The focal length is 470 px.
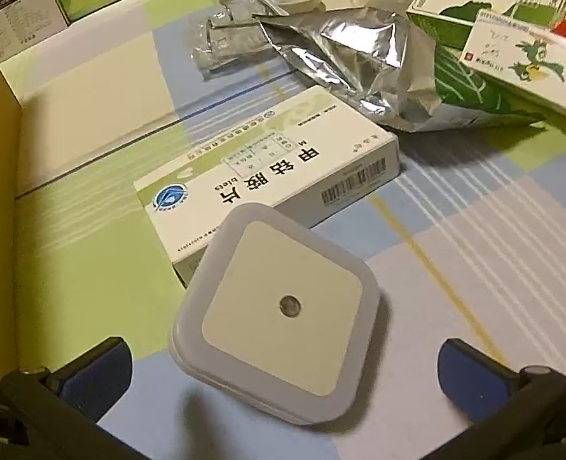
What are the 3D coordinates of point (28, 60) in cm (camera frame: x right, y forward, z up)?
(-29.6, 47.0, 19.6)

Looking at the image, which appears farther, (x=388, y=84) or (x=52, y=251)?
(x=52, y=251)

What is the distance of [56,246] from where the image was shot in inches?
10.19

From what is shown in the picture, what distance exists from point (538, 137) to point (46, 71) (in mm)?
452

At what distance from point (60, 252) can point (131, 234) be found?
0.156ft

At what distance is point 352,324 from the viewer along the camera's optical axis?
0.161 metres

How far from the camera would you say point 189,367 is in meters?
0.133

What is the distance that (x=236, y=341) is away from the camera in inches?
5.51

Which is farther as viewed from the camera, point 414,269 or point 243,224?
point 414,269

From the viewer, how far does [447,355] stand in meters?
0.131

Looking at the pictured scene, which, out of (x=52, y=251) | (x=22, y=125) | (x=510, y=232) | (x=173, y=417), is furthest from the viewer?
(x=22, y=125)

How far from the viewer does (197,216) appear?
212mm

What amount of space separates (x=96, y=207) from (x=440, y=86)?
206mm

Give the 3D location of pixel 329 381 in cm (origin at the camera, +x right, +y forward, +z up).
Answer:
(1.5, 14.7, -4.9)

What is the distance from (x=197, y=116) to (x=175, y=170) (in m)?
0.085

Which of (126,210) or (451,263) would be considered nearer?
(451,263)

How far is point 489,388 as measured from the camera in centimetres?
10.4

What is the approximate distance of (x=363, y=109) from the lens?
0.796 ft

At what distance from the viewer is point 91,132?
332 millimetres

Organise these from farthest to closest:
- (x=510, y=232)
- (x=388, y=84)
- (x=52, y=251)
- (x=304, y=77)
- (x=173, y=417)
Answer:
(x=304, y=77), (x=52, y=251), (x=388, y=84), (x=510, y=232), (x=173, y=417)

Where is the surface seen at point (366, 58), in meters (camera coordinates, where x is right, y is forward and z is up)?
(0.046, 0.248, 0.095)

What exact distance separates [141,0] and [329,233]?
0.431 m

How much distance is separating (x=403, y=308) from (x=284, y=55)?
18.7cm
